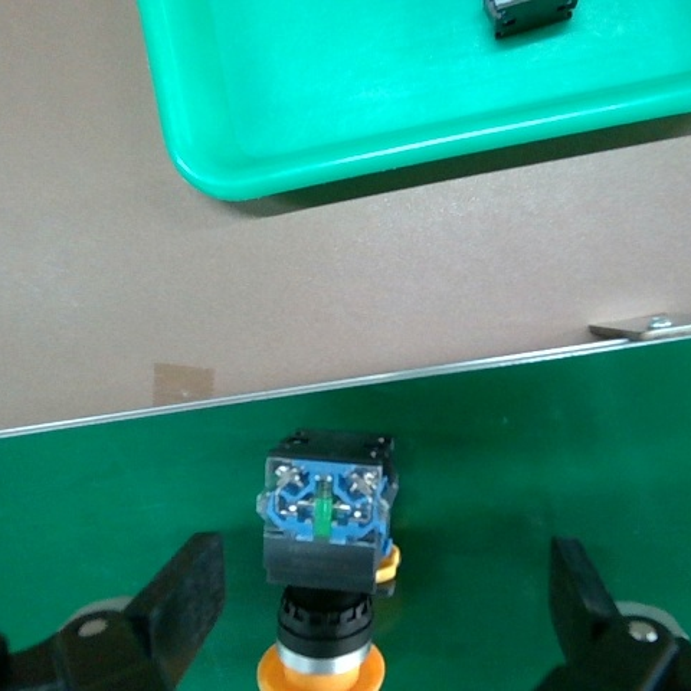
[request] Gripper needs to face the green tray at [285, 94]. What's the shift across and up/down? (Unit: meters)
[reply] left: 0.051, up: 0.160
[request] In this picture, how far from the camera is the green tray at [285, 94]? (Unit: meters)
[reply] 0.242
